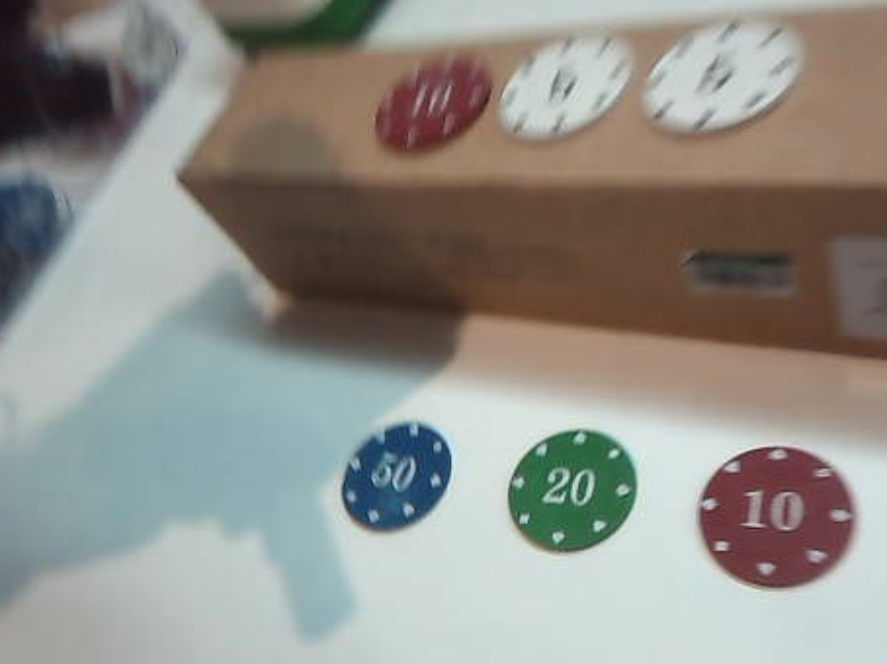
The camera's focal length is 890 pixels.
Q1. Suppose I flip the picture like a mirror. Where does the red chip at x=776, y=506 land relative to the green chip at x=573, y=487: left or right?
A1. Left.

Q2. Reading the scene right to left like a line of text, which comes first, the red chip at x=776, y=506 or the green chip at x=573, y=487?
A2. The red chip.

